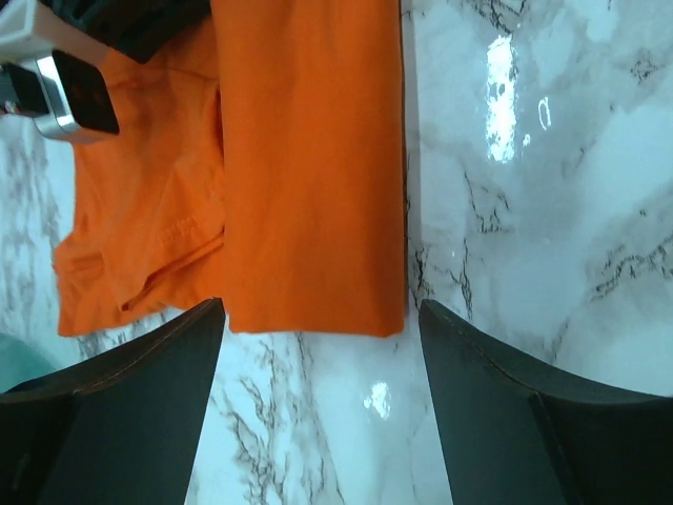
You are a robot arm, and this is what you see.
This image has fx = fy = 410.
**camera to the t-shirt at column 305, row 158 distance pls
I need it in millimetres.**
178 millimetres

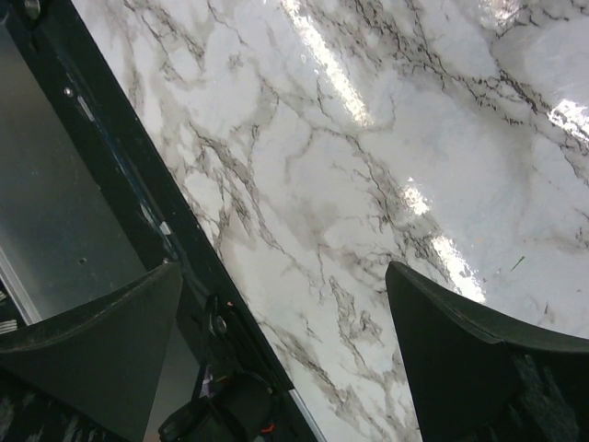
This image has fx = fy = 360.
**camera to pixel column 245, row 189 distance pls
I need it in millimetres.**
348 millimetres

